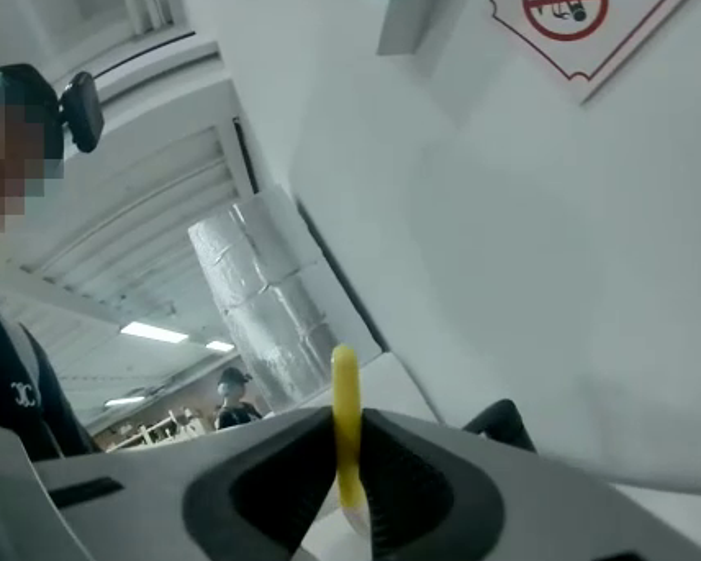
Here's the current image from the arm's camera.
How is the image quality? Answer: Slightly blurry, with a cool tint.
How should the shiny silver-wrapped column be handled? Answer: Avoid bumping or scraping it, since its foil-like covering could tear.
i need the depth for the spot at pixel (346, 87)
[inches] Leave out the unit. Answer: 13.7
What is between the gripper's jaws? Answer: A slim yellow stick-like object is between the jaws.
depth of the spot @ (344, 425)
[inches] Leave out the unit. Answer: 3.8
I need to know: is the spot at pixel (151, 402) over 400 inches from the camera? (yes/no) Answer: no
